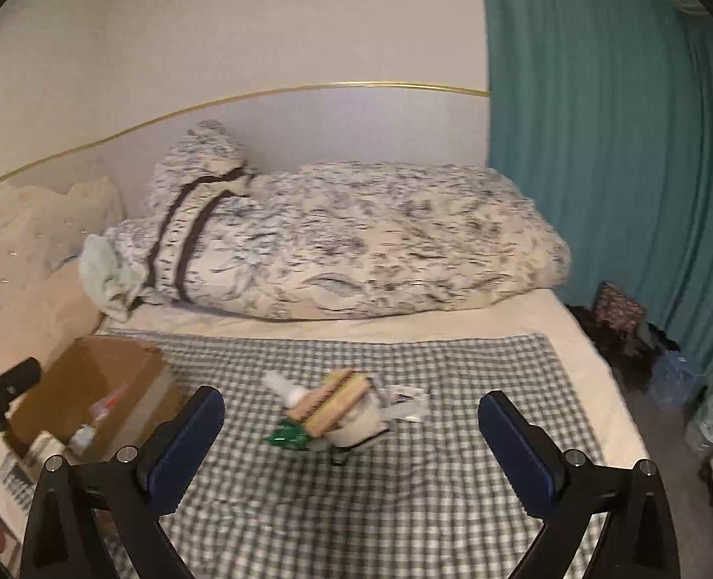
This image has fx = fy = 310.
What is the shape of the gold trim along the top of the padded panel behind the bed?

The gold trim forms a long, thin, gently curving line.

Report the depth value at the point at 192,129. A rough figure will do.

I'd estimate 909 millimetres.

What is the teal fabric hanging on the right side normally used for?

It is a curtain, which is normally used to cover a window or screen off an area.

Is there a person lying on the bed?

No, there is no person lying on the bed.

